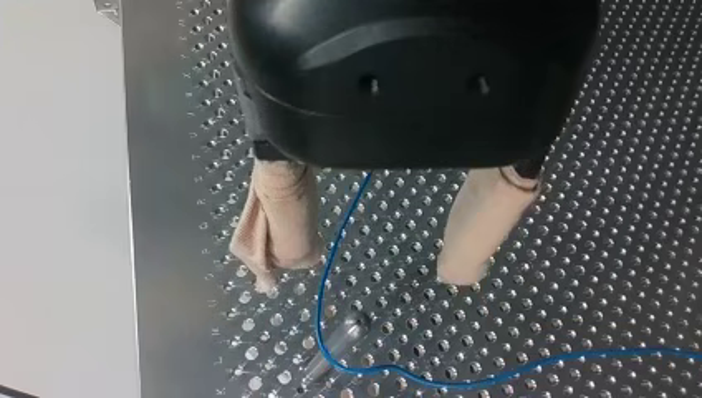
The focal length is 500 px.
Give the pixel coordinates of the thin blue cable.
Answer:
(325, 281)

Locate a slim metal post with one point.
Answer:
[340,340]

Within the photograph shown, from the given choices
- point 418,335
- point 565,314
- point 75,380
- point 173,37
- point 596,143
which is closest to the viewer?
point 75,380

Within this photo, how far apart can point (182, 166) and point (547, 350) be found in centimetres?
31.8

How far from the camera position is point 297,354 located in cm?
35.2

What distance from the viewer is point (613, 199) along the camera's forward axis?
469 mm

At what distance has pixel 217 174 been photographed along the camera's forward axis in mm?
399

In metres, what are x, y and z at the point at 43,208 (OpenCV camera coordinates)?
(-0.225, -0.005, 0.362)

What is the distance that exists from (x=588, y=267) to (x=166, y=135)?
369 mm

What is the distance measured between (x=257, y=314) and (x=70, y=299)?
4.89 inches

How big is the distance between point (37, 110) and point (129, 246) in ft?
0.454

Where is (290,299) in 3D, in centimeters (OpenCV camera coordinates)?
(-4.8, 6.2, 36.7)

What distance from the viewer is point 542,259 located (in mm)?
425

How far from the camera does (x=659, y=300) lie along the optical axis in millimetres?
433

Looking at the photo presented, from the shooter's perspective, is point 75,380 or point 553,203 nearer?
point 75,380

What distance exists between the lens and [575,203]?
18.08 inches

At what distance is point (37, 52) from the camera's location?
16.43 inches

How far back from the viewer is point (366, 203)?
0.413 meters

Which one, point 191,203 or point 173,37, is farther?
point 173,37
